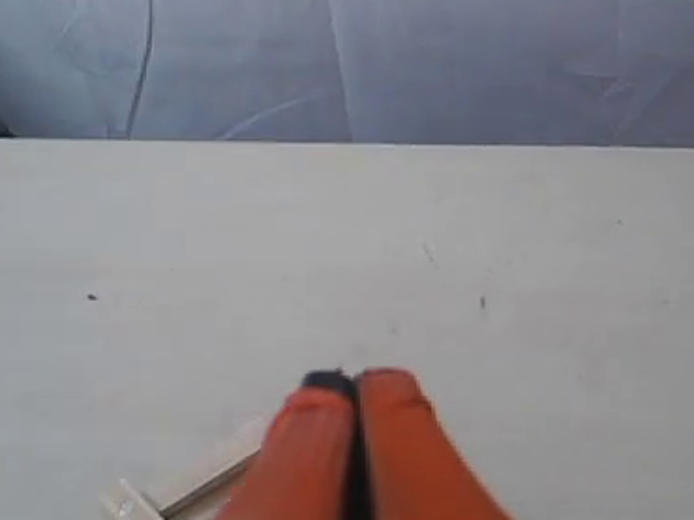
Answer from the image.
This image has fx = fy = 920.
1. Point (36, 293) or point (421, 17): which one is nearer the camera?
point (36, 293)
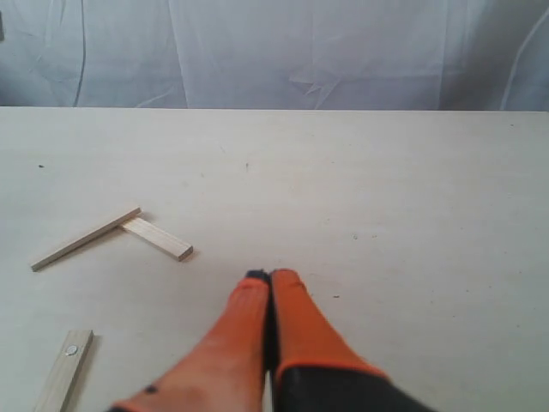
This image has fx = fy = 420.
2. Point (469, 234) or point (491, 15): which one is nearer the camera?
point (469, 234)
